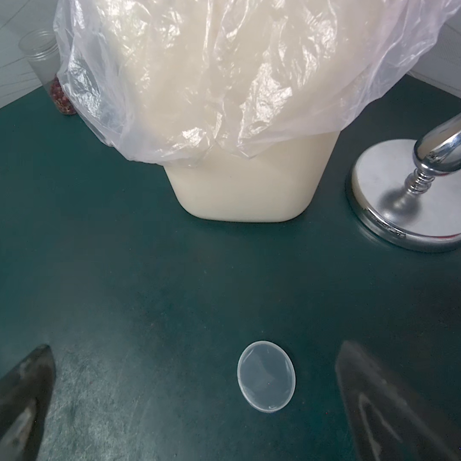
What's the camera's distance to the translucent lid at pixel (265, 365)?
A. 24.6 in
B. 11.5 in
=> B.
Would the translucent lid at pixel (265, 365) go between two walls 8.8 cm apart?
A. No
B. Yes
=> B.
